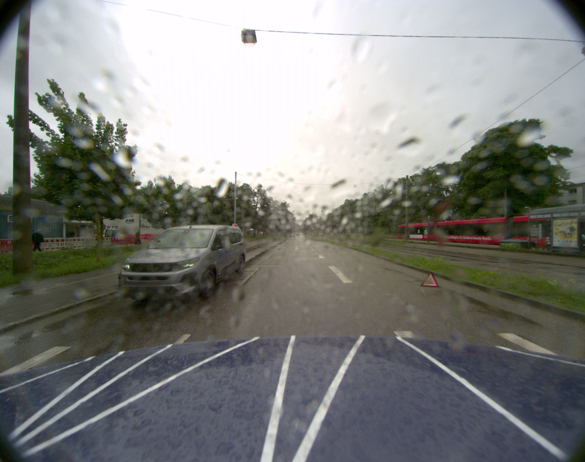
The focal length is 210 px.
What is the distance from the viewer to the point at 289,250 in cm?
1869

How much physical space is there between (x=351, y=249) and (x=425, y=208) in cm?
3768

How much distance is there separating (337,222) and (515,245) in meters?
46.1

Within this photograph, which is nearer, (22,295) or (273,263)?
(22,295)

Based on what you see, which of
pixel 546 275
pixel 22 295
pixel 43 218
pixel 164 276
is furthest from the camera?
pixel 43 218

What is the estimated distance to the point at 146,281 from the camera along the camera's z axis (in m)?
4.12

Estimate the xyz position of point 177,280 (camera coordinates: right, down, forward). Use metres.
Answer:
(-2.30, 0.93, 4.07)

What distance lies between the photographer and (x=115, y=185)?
958 cm

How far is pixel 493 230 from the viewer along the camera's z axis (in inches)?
1016

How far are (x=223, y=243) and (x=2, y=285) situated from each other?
640 cm

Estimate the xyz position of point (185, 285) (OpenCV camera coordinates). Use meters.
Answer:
(-2.18, 1.04, 4.13)

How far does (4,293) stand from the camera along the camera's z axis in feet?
18.6

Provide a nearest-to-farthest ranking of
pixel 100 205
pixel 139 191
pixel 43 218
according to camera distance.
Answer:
pixel 100 205
pixel 139 191
pixel 43 218

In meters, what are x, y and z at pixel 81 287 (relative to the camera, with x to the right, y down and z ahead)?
(-6.51, 1.67, 6.29)

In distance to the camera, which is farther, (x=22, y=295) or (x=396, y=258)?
(x=396, y=258)

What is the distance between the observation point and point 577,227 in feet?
40.3

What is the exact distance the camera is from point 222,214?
1452 inches

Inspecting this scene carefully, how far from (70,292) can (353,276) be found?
8668mm

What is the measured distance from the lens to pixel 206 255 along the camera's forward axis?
513 cm

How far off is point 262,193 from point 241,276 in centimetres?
4116

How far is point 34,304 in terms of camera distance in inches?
190

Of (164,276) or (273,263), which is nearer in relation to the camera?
(164,276)

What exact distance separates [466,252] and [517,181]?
26449 mm
